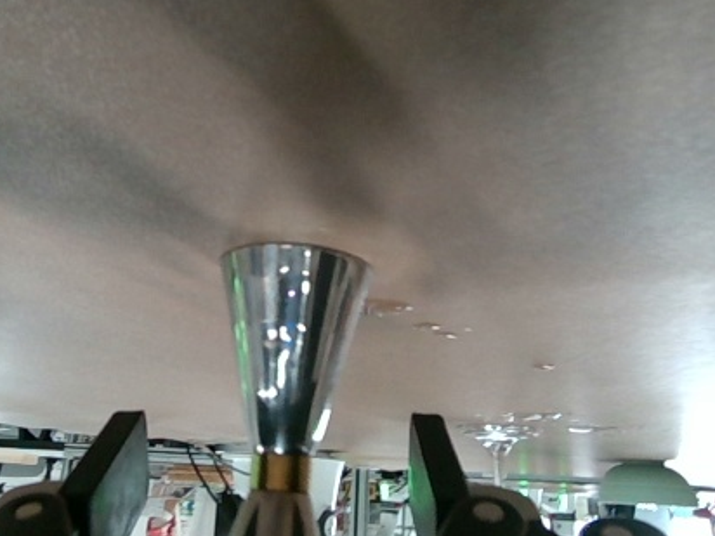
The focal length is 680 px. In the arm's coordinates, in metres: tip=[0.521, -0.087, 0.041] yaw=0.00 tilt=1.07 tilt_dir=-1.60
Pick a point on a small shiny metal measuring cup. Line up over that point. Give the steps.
Small shiny metal measuring cup: at (292, 321)
Spot straight below the gripper: (275, 469)
Offset right in the image ≈ 0.002 m
Offset up in the image ≈ 0.015 m
Image right, in the arm's axes = (cos(yaw), sin(yaw)) = (cos(0.00), sin(0.00)) = (1.000, 0.000)
Image up, in the arm's axes = (-sin(yaw), cos(yaw)) = (0.000, 1.000)
Move = offset right × image right + offset up × image up = 0.002 × (1.000, 0.000) + 0.015 × (0.000, 1.000) = (0.002, 0.015) m
Target = tip + move = (0.521, -0.087) + (0.002, 0.015) = (0.523, -0.072) m
Length of the move = √(0.002² + 0.015²) = 0.015 m
Lined up before moving (within 0.02 m)? 0.015 < 0.02, so yes
